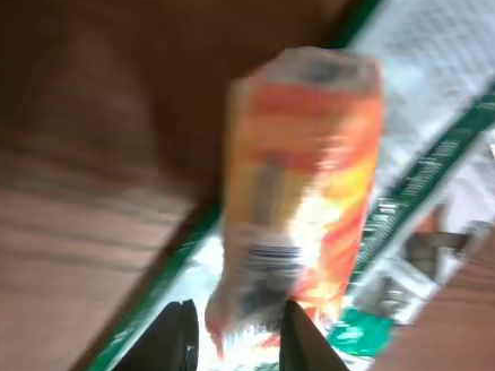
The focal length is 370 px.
so is the orange snack packet near 298,180 left of the tool tip or what
Write 1 for yes and 0 for no. 0
Does the green bag near 457,88 lie left or right of the jaws? right
For the orange snack packet near 298,180, give the up-or-down offset from the gripper's boresight in the wrist image. Report lengths in inches. Positive means down. -1.6
how far in front of the tool tip is the green bag near 457,88, along the approach
Report lengths in inches. 2.4
